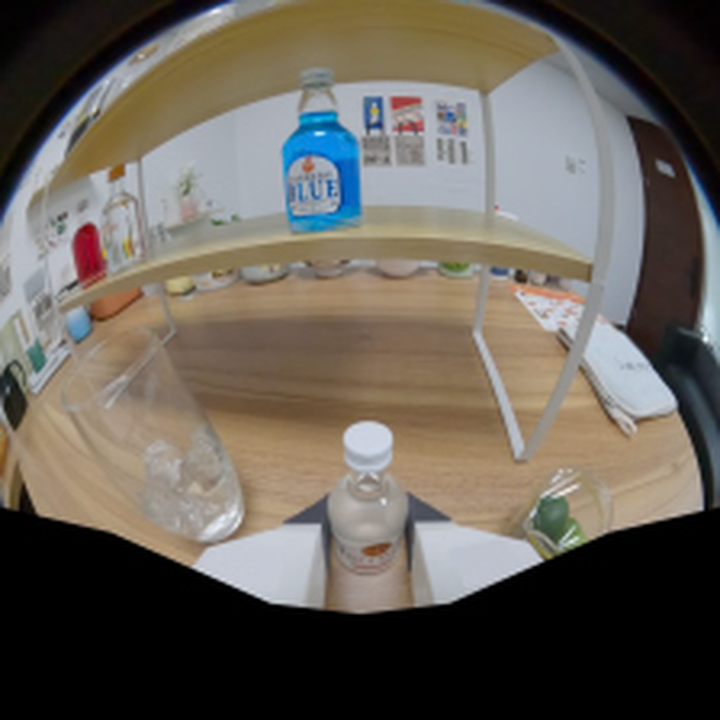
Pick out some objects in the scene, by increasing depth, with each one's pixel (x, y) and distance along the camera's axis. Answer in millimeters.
1. clear glass with ice: [126, 400], 75 mm
2. clear glass bottle: [319, 159], 102 mm

